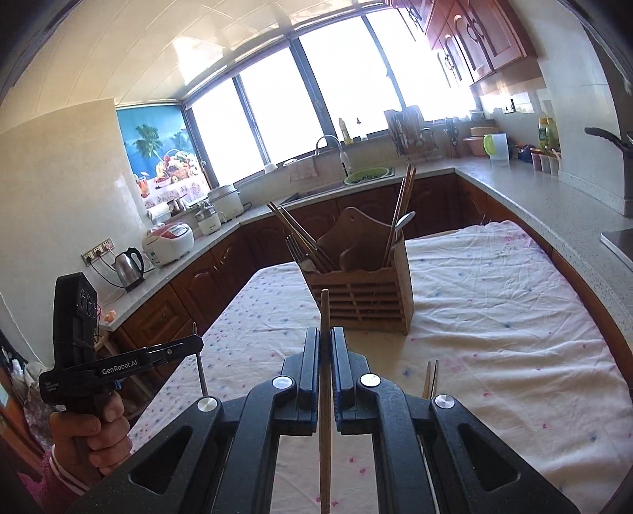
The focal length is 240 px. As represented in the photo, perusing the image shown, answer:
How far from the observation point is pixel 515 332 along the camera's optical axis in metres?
0.25

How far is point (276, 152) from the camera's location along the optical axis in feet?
6.71

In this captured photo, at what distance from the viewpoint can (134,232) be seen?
4.410 feet

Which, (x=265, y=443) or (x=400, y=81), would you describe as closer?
(x=265, y=443)

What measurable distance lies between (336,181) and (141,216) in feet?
4.99

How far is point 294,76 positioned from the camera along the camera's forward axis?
5.312ft

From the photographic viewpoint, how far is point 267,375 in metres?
0.36

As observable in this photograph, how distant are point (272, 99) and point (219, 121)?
0.63 meters

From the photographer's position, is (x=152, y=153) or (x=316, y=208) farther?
(x=152, y=153)

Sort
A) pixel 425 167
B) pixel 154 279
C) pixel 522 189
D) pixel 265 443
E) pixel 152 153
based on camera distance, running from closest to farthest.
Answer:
pixel 265 443 → pixel 522 189 → pixel 154 279 → pixel 425 167 → pixel 152 153

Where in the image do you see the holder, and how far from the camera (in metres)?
[362,295], 0.343 metres

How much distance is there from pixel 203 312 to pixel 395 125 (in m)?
1.67

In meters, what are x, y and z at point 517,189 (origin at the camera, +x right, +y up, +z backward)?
(0.611, 0.254, -0.547)

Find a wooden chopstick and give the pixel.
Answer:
(325, 395)

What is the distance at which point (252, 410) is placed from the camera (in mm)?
62

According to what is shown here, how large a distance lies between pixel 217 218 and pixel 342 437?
5.750ft

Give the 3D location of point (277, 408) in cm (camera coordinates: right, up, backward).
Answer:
(-1.4, -4.4, -6.9)

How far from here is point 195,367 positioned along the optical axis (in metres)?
0.43

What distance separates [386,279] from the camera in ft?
1.02
